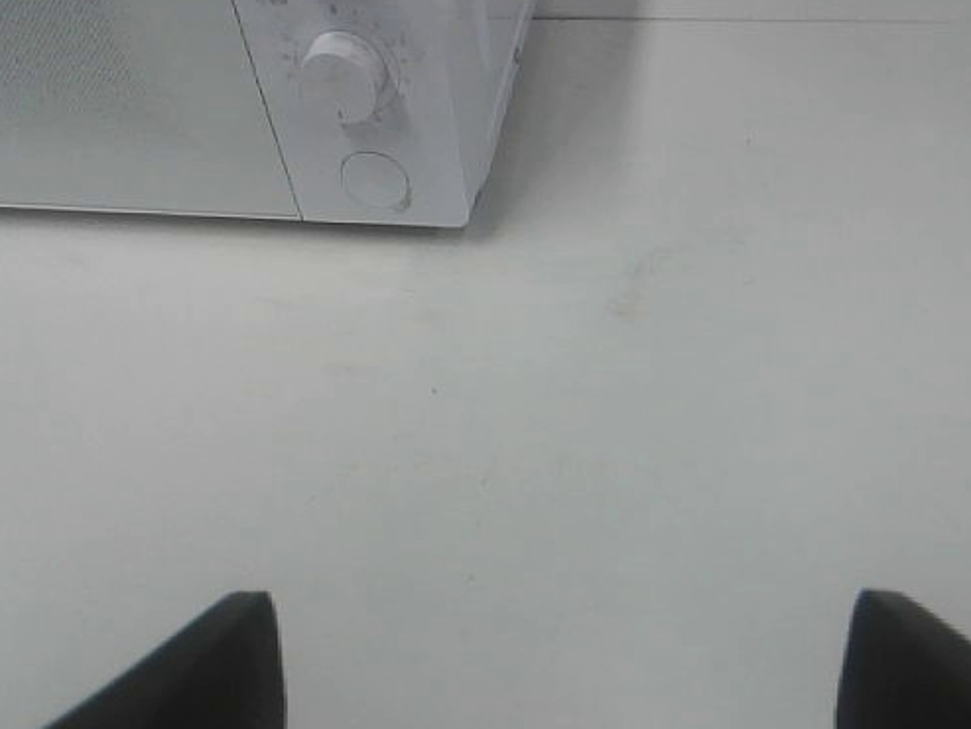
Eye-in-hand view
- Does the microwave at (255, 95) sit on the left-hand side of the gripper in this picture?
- Yes
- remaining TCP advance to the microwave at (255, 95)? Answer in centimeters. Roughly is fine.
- Still 40 cm.
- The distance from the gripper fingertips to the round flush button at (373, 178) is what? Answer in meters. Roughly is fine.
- It's 0.42 m.
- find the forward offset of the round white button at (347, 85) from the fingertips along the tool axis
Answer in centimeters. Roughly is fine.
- Still 37 cm.
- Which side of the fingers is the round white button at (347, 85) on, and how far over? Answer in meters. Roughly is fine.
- 0.09 m to the left to line up with the round white button at (347, 85).
